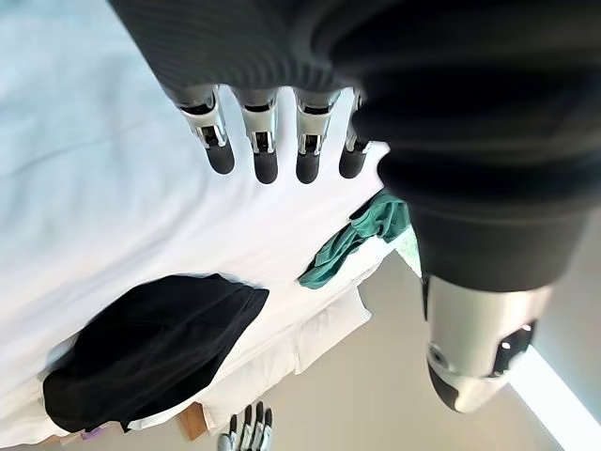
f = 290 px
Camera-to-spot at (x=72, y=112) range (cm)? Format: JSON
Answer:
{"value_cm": 15.0}
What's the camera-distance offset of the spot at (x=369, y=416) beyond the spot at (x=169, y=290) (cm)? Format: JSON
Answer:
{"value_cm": 92.3}
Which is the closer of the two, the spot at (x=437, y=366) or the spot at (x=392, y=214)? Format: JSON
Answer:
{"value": "spot at (x=437, y=366)"}
